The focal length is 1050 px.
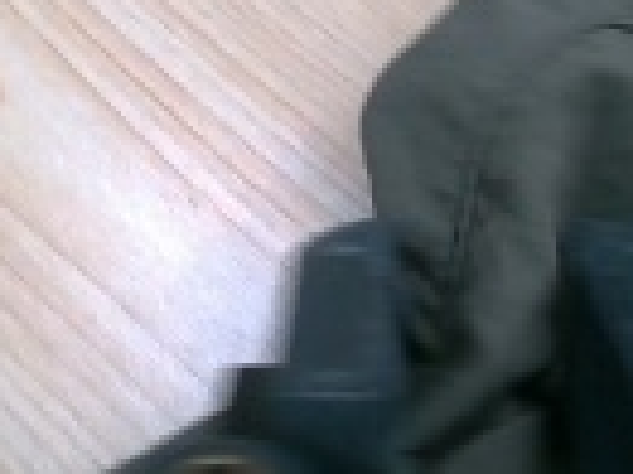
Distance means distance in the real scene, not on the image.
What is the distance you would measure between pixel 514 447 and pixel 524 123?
0.123 ft

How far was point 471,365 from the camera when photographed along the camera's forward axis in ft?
0.31

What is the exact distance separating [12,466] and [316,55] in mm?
63

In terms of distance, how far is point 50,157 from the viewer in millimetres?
132

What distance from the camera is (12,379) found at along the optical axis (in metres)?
0.12

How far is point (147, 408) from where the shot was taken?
0.12 metres

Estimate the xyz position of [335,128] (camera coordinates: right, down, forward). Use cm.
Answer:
(0.3, -1.3, 12.6)

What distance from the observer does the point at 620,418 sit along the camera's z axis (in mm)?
77

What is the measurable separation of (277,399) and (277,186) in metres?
0.06

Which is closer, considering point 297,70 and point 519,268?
point 519,268

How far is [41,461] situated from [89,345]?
14 mm

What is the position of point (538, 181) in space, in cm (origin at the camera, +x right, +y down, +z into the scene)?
(2.3, -0.6, 10.7)

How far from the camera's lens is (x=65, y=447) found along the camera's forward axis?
0.11 m

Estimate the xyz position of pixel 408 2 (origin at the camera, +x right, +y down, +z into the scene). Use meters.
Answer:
(0.013, -0.032, 0.142)

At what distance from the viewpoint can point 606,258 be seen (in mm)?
91

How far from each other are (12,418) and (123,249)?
0.075ft

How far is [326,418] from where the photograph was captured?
74 millimetres

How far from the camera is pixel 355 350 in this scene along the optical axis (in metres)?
0.08

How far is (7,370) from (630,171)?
2.81 inches
